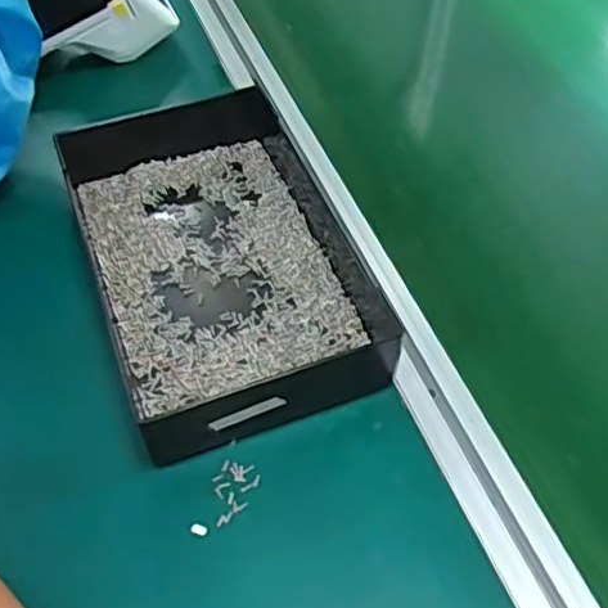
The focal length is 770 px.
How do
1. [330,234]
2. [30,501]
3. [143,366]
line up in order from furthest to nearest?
[330,234], [143,366], [30,501]

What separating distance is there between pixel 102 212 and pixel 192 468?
0.213 m

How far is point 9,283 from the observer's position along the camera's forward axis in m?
0.554

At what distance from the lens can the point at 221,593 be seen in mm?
415

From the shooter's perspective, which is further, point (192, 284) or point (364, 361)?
point (192, 284)

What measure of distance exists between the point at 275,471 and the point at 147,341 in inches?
4.75

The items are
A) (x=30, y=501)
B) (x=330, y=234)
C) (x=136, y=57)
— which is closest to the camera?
(x=30, y=501)

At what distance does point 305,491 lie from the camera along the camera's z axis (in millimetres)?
446

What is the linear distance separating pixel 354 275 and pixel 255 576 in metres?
0.209

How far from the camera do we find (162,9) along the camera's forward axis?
67.1 cm

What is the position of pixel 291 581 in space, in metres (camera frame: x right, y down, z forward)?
(-0.007, 0.151, 0.420)

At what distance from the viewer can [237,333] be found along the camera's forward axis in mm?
501

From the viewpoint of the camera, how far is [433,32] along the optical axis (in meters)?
1.262

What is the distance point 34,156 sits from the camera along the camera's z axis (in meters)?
0.642

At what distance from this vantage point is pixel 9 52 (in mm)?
547

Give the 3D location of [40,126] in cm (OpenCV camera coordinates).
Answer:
(-22.5, -15.2, 65.7)

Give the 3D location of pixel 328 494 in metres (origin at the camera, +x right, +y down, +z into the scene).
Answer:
(0.014, 0.110, 0.446)

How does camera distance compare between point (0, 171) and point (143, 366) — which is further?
point (0, 171)

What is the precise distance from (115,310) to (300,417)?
145 millimetres

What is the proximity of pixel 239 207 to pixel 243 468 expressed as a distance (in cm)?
20.8

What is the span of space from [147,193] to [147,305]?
10.5cm

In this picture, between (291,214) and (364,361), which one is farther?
(291,214)

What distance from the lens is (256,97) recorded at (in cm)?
58.9
